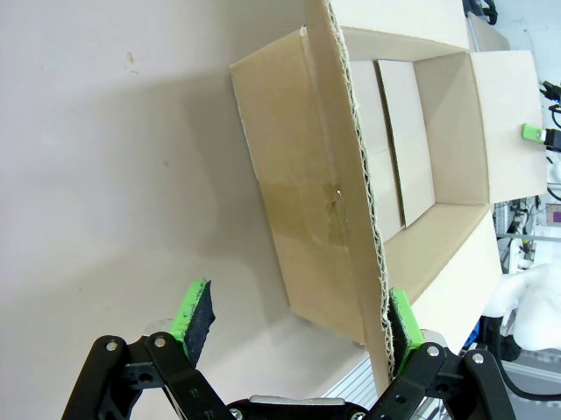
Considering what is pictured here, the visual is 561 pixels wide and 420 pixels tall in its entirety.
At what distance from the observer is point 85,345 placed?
8.11 inches

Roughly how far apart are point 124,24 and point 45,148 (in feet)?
0.385

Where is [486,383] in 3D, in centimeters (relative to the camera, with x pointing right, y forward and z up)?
(6.4, 7.4, -5.3)

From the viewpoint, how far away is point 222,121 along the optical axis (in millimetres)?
269

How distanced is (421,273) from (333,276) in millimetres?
142

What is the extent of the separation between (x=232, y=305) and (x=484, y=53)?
479 millimetres

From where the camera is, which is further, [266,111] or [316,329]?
[316,329]

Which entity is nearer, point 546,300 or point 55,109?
point 55,109

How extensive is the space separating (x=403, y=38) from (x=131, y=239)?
1.001ft

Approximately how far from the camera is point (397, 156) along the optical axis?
41.7cm

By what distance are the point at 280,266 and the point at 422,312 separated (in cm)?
15.3

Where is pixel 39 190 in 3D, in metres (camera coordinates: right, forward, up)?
(-0.173, 0.181, 0.017)

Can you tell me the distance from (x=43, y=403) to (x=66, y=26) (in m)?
0.307

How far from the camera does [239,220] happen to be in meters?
0.288

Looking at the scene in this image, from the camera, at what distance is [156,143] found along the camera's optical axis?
9.25 inches

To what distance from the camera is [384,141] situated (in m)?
0.403

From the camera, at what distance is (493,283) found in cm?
41.5

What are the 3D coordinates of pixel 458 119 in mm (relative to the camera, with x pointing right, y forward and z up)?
(275, 426, 148)

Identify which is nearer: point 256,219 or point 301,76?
point 301,76

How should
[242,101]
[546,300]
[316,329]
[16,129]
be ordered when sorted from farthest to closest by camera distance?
[546,300] > [316,329] > [242,101] > [16,129]

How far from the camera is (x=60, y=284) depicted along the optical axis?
195 millimetres

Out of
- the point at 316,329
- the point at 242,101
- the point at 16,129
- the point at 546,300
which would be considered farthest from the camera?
the point at 546,300

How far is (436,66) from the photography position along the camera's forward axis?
0.414m
